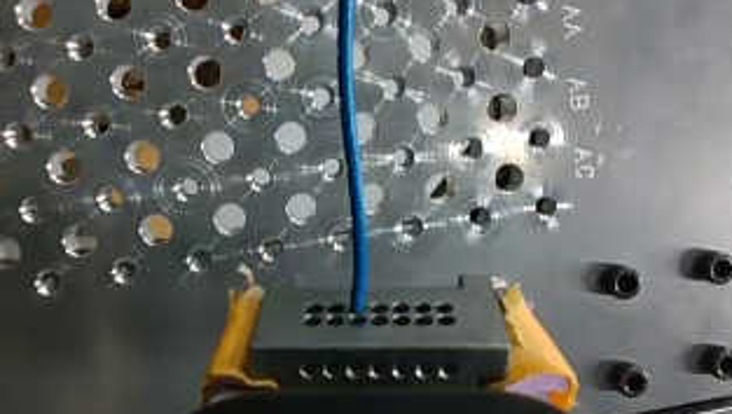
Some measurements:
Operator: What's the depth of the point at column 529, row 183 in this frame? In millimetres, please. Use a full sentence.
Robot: The depth of the point at column 529, row 183 is 203 mm.
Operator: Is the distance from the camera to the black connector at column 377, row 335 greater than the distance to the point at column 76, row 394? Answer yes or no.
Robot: No.
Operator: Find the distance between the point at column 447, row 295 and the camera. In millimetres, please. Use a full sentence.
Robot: The distance from the camera to the point at column 447, row 295 is 124 mm.
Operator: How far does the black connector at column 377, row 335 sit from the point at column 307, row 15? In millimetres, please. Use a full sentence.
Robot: A string stretched from the point at column 307, row 15 to the black connector at column 377, row 335 would measure 109 mm.
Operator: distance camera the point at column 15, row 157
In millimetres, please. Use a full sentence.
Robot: In this image, the depth of the point at column 15, row 157 is roughly 186 mm.
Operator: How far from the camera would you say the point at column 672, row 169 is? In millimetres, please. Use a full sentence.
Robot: Measured from the camera, the point at column 672, row 169 is 208 mm away.
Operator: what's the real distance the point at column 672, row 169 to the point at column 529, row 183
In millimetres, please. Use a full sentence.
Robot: A string stretched from the point at column 672, row 169 to the point at column 529, row 183 would measure 43 mm.
